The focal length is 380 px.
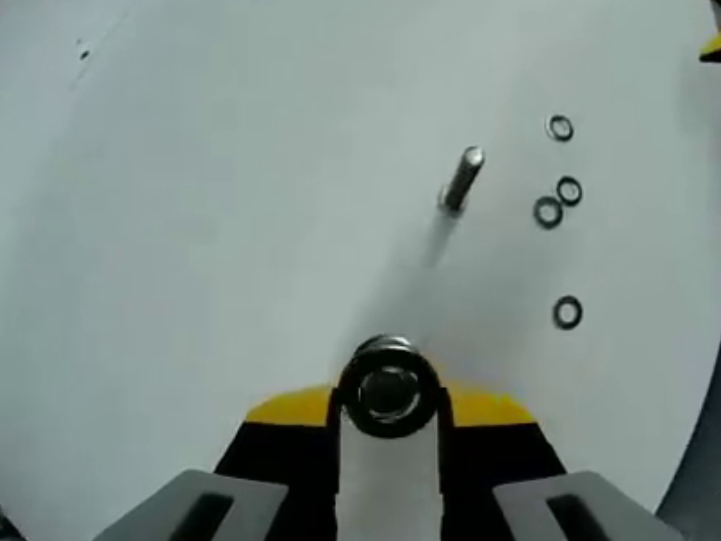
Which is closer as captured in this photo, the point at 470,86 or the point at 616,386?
the point at 616,386

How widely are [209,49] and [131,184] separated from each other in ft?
0.388

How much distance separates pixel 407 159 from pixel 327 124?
0.179 ft

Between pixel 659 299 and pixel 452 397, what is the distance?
0.613ft

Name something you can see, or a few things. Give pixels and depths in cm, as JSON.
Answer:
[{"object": "stud", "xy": [388, 386], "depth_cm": 12.7}]

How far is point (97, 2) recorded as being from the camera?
267 mm

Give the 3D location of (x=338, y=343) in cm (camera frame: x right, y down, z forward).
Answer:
(-1.2, 3.9, 20.0)

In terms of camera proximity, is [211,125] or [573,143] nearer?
[573,143]

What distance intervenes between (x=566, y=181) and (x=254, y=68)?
0.220m

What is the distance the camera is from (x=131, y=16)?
253 millimetres

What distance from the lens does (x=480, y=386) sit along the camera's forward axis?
191 millimetres

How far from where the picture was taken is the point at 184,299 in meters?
0.211

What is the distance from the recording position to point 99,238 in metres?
0.222

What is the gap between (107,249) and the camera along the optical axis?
0.722 feet

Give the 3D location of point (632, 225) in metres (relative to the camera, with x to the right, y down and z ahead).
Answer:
(0.171, -0.023, 0.192)

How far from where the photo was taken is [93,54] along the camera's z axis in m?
0.252

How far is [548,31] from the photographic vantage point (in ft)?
0.704

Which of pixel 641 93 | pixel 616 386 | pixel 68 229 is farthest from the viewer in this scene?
pixel 68 229
